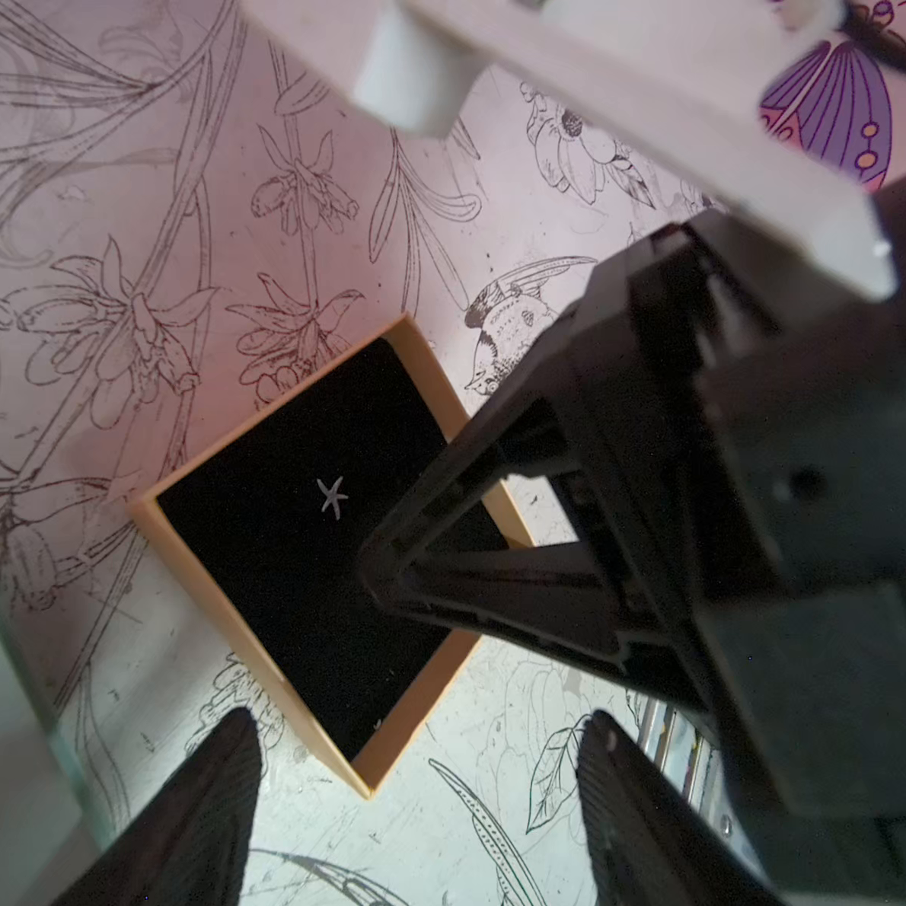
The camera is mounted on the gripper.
<question>How far away from the viewer does the box seen at (257, 524) sit?</question>
<answer>about 13.0 cm</answer>
<question>I need to center on the box seen at (257, 524). Shift left or right?</question>
<answer>left</answer>
<question>Please report the up or down distance, in the wrist camera image, between the gripper's pointing line and the box seen at (257, 524).</question>
<answer>1.3 cm up</answer>
